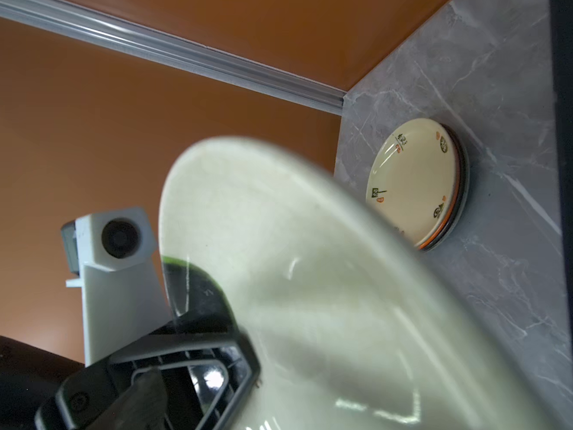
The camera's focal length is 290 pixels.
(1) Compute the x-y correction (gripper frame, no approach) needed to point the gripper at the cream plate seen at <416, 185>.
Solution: It's 0.157m right and 0.041m down.
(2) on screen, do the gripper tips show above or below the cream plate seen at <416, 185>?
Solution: In the shot, the gripper tips are below the cream plate seen at <416, 185>.
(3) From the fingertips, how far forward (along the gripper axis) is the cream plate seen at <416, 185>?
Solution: Roughly 0.276m.
